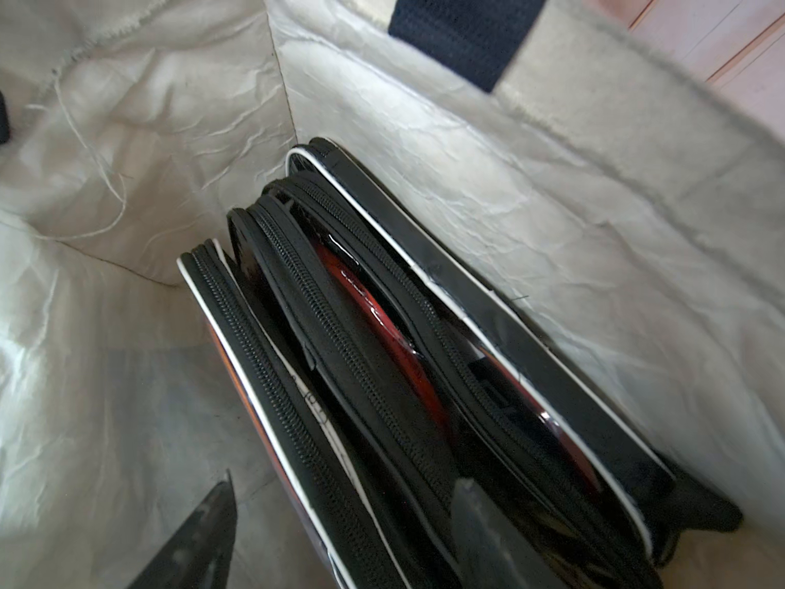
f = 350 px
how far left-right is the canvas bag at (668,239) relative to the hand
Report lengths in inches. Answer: Something like 3.4 in to the right.
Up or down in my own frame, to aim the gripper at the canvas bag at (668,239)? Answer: It's up in the gripper's frame.
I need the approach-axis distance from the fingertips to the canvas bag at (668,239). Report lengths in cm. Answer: Approx. 3.0 cm.
